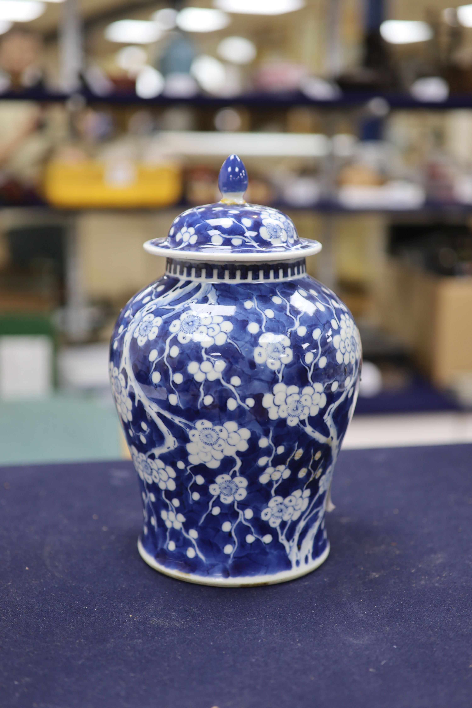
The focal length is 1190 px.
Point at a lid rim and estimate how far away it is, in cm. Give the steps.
Position in the image: (233, 254)
Edges: (144, 250), (318, 253)
Apparent size = sqrt((318 - 144)**2 + (253 - 250)**2) = 174 px
Actual size ~ 11.9 cm
Distance from the camera = focal length * actual size / apparent size = 1190 * 11.9 / 174 = 81.4 cm
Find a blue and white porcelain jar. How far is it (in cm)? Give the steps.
Position in the image: (233, 396)
Edges: (233, 155), (233, 583)
Apparent size = 583 - 155 = 428 px
Actual size ~ 29.8 cm
Distance from the camera = focal length * actual size / apparent size = 1190 * 29.8 / 428 = 82.9 cm
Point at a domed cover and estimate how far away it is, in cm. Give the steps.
Position in the image: (232, 227)
Edges: (147, 241), (320, 244)
Apparent size = sqrt((320 - 147)**2 + (244 - 241)**2) = 173 px
Actual size ~ 12.0 cm
Distance from the camera = focal length * actual size / apparent size = 1190 * 12.0 / 173 = 82.5 cm
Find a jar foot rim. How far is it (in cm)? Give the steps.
Position in the image: (234, 580)
Edges: (141, 556), (323, 562)
Apparent size = sqrt((323 - 141)**2 + (562 - 556)**2) = 182 px
Actual size ~ 13.3 cm
Distance from the camera = focal length * actual size / apparent size = 1190 * 13.3 / 182 = 87.0 cm
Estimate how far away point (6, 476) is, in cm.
106.9
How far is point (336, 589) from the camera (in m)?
0.852
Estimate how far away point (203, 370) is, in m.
0.797
